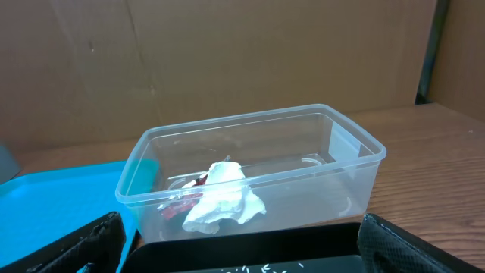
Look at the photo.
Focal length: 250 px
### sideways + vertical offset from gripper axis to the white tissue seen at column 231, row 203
Left: 11 millimeters, then down: 120 millimeters

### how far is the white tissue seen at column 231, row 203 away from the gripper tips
Around 197 millimeters

